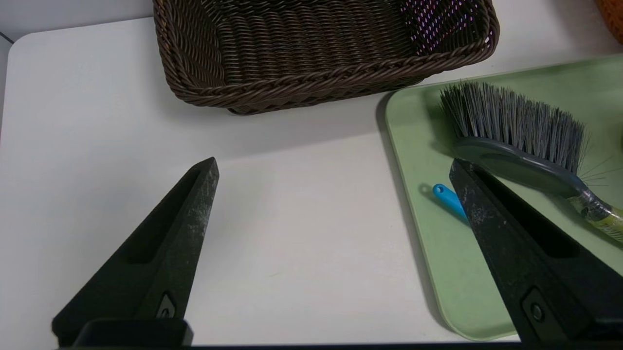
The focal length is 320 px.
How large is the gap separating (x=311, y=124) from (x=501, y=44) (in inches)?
10.63

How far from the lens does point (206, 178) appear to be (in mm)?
108

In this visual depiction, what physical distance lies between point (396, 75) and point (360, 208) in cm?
13.8

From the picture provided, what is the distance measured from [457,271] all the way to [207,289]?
9.78 inches

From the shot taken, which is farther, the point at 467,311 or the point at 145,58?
the point at 145,58

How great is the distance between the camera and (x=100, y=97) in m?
0.369

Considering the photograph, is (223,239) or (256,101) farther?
(223,239)

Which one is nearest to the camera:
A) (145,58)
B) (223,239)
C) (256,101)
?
(256,101)

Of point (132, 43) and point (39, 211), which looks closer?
point (39, 211)

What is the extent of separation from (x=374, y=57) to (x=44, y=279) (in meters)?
0.423

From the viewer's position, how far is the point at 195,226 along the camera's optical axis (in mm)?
98

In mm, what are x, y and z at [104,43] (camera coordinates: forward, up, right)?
(391, 168, -261)

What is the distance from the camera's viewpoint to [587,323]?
0.206 ft

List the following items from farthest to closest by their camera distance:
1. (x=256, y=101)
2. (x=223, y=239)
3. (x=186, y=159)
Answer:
(x=186, y=159) → (x=223, y=239) → (x=256, y=101)

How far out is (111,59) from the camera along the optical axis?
38.5 cm

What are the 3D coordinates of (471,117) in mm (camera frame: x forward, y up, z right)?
(316, 60, 162)

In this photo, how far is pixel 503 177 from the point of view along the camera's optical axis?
339 millimetres

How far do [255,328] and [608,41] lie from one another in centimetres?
54.8

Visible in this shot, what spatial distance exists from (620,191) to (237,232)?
414 millimetres

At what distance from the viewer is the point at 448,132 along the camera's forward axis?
1.170 feet

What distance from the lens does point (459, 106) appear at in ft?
1.061

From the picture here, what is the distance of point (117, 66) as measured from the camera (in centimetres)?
38.2

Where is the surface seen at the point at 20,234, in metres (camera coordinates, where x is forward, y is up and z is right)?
(0.320, -0.059, -0.299)
